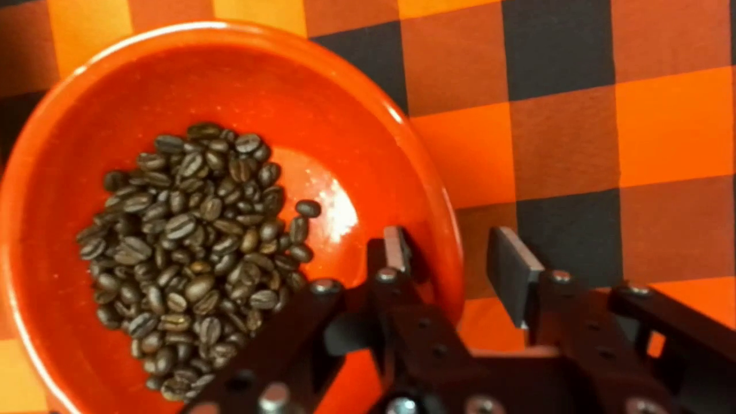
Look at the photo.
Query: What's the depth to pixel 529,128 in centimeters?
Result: approximately 17.4 cm
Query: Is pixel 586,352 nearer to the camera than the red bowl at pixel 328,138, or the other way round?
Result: pixel 586,352
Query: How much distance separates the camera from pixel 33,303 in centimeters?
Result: approximately 16.6 cm
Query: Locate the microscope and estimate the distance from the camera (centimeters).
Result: not found
